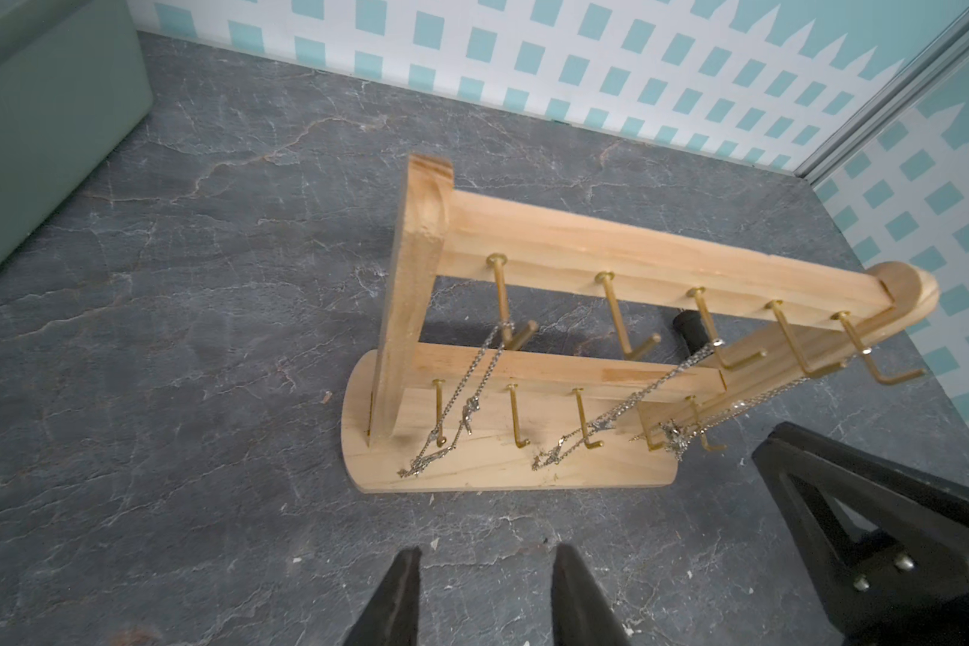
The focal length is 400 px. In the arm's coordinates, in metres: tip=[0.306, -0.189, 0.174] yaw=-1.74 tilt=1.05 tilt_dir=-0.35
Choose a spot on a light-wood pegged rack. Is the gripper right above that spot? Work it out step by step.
Light-wood pegged rack: pixel (589, 249)
Going straight down, the gripper lands at: (400, 598)
Offset right in the image ≈ 0.032 m
Offset up in the image ≈ 0.091 m
Image right, in the arm's axes = (cos(yaw), sin(yaw)) = (cos(-1.74), sin(-1.74)) = (-0.168, -0.986)
Image up, in the arm's axes = (-sin(yaw), cos(yaw)) = (0.986, -0.168)
Move = offset right * image right + offset up * image up = 0.032 * (-0.168, -0.986) + 0.091 * (0.986, -0.168) = (0.084, -0.047) m
New position = tip + move = (0.306, -0.189) + (0.084, -0.047) = (0.390, -0.236) m
Length of the move = sqrt(0.084^2 + (-0.047)^2) = 0.096 m
Lined up (within 0.02 m)? 0.096 >= 0.02, so no
